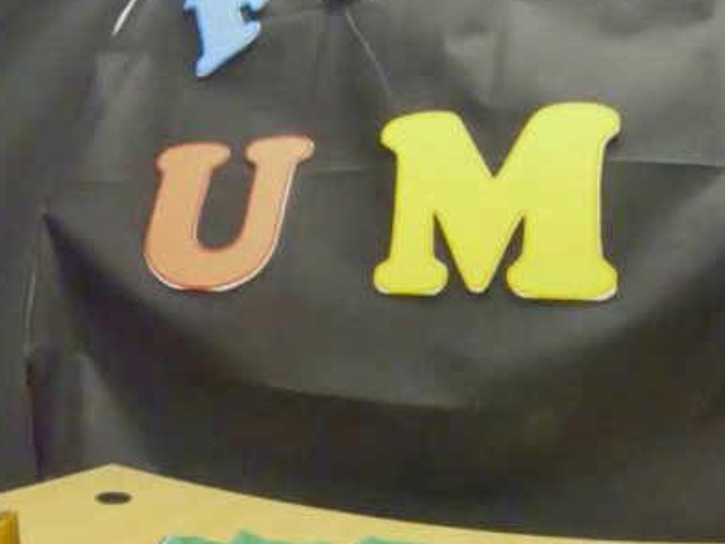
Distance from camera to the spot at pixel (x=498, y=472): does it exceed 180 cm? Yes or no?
No.
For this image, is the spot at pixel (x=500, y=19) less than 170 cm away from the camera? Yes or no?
Yes.
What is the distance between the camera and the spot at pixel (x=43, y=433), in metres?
1.054 m.
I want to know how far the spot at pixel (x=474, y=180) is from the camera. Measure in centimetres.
83.2 cm.
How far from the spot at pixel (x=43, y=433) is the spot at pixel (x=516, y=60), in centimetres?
116.7 cm.
